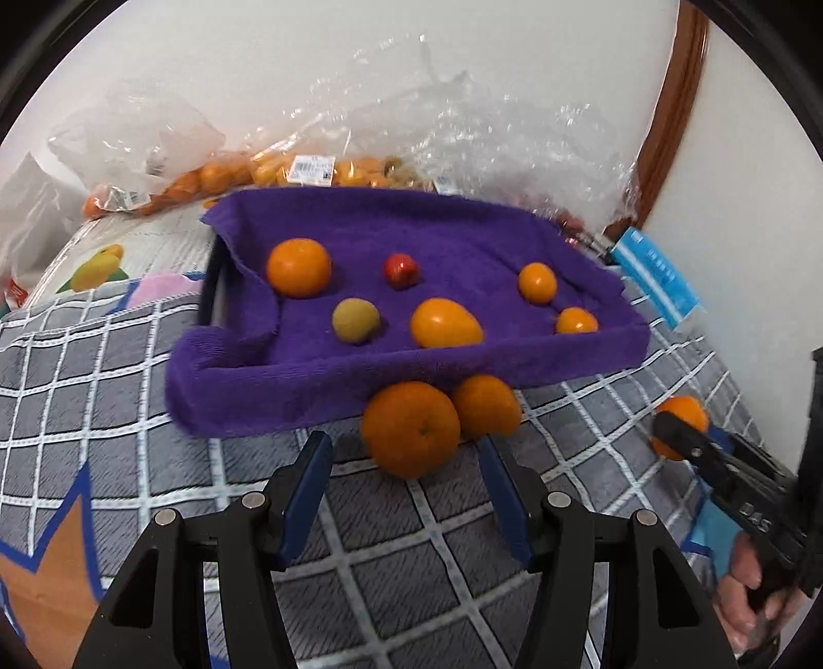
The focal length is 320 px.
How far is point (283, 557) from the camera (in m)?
0.060
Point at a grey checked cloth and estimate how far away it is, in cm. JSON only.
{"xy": [407, 575], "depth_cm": 10.2}
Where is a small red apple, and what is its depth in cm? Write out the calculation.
Pixel: (401, 270)
Edge pixels: (393, 253), (409, 287)
Apparent size = sqrt((409 - 393)^2 + (287 - 253)^2) = 38 px
True size: about 2.5 cm
Distance = focal length * true size / apparent size = 320 * 2.5 / 38 = 21.1 cm
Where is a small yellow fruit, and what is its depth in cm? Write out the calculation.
Pixel: (355, 319)
Edge pixels: (332, 321), (380, 321)
Apparent size = 380 - 332 = 48 px
True size: about 2.6 cm
Distance = focal length * true size / apparent size = 320 * 2.6 / 48 = 17.3 cm
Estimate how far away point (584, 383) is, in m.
0.204
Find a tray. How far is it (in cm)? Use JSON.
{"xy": [275, 368], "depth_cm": 11.3}
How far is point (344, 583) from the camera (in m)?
0.095
